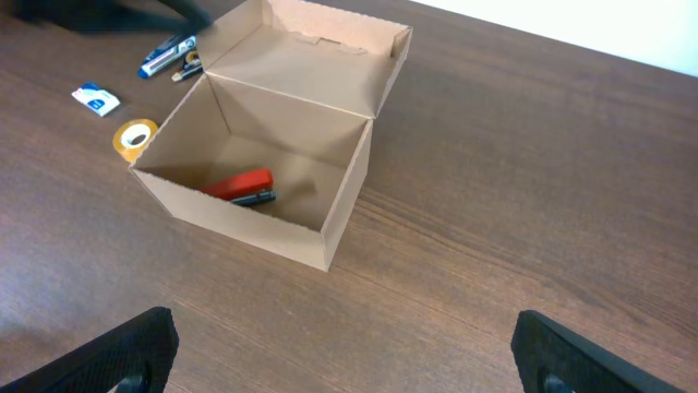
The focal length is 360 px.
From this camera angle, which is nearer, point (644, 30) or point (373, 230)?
point (373, 230)

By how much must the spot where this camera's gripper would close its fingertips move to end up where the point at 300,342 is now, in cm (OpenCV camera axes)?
(-4.4, 10.8, 24.8)

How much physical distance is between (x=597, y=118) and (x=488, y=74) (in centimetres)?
16.0

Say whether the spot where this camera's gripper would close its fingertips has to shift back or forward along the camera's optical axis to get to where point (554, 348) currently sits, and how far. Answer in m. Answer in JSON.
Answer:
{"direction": "back", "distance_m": 0.018}

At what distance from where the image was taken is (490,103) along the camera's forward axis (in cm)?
49.8

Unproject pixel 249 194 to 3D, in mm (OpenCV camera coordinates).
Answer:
(-107, 0, 392)

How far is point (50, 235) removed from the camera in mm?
395

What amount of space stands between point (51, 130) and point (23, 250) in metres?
0.172

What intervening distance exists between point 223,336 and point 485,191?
1.093 ft

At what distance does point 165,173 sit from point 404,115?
0.306m

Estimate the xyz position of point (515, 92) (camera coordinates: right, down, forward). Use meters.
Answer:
(0.245, -0.149, 0.510)

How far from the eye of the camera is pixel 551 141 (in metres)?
0.466

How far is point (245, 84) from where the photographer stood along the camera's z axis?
375 millimetres

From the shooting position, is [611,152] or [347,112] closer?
[347,112]

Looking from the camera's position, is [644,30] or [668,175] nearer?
[668,175]

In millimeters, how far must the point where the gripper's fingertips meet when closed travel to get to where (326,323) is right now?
274

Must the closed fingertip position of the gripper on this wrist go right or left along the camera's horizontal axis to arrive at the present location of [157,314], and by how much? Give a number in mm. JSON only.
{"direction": "left", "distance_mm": 46}

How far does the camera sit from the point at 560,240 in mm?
396

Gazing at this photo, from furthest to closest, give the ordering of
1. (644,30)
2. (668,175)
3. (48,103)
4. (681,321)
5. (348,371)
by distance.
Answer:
(644,30) > (48,103) > (668,175) > (681,321) > (348,371)

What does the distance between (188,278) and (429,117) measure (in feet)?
1.180

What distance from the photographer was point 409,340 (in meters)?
0.345

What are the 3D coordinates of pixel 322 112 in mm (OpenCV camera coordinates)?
(-25, -86, 371)

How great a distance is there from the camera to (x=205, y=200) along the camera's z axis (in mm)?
326

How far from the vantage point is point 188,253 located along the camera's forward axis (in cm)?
38.6

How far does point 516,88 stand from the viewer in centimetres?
51.3

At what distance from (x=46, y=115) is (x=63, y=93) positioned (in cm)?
4.2

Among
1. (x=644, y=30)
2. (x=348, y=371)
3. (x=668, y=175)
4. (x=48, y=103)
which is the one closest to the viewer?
(x=348, y=371)
